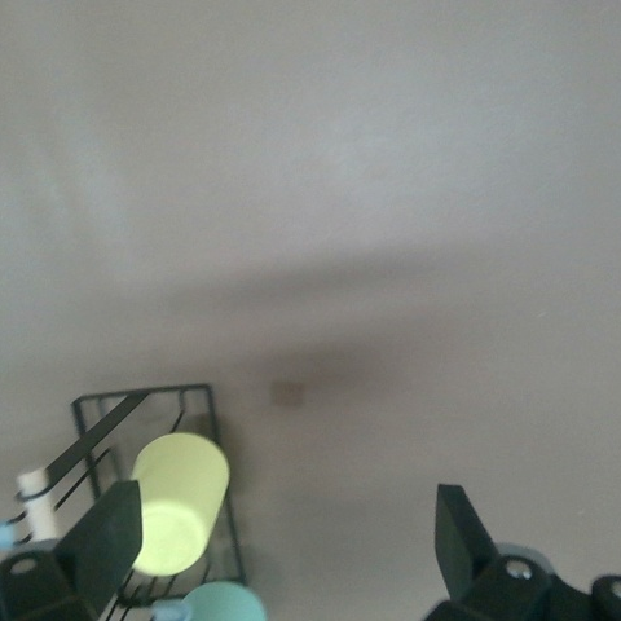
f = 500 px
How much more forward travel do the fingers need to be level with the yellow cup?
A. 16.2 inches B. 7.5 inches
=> B.
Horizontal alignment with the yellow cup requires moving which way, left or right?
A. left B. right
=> A.
